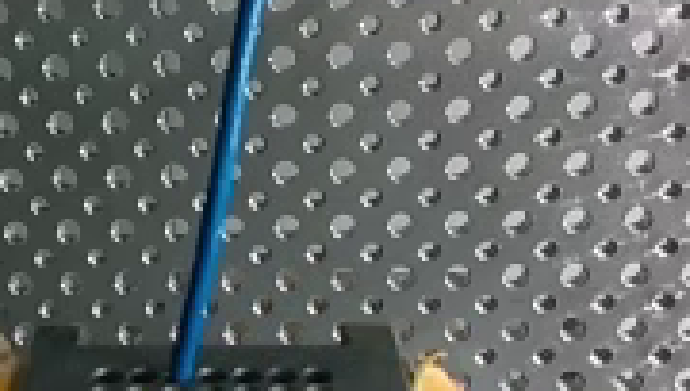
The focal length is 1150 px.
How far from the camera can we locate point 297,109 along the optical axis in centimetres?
40.5

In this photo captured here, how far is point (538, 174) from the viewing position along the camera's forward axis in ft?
1.350

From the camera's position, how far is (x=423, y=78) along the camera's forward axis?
16.00 inches

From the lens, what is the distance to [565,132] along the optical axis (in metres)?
0.409

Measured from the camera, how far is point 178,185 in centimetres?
41.0

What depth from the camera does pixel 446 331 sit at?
1.404 ft

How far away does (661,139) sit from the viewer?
0.410 m

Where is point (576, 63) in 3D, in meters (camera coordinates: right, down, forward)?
(0.076, -0.044, 0.403)

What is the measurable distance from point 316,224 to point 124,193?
7.0cm

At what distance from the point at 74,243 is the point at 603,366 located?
0.196m

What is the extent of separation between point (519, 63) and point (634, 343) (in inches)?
4.31

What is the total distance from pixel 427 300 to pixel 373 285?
0.070ft

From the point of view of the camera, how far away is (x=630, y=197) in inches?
16.31

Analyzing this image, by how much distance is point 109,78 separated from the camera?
1.311 feet

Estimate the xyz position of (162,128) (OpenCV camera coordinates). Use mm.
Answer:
(-64, -24, 405)

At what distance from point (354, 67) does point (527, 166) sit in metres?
0.070

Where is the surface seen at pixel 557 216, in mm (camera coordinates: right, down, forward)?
(73, 8, 415)

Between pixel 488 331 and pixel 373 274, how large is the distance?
0.047 m
